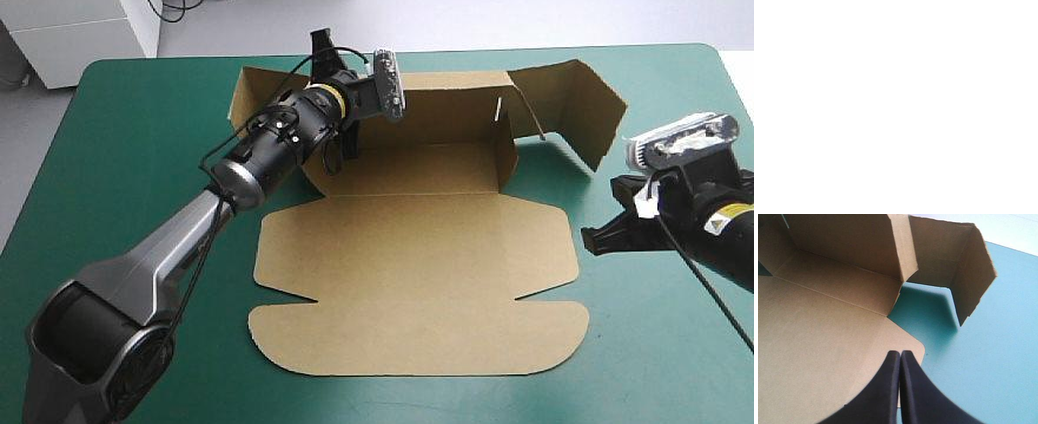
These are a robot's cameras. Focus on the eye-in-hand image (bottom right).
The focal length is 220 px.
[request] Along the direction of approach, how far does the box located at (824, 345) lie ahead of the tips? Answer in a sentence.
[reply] Ignoring sideways offset, the box located at (824, 345) is ahead of the fingertips along the approach axis by 24.7 cm.
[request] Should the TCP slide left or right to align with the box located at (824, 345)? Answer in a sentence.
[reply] To line up with the box located at (824, 345), the gripper must shift left.
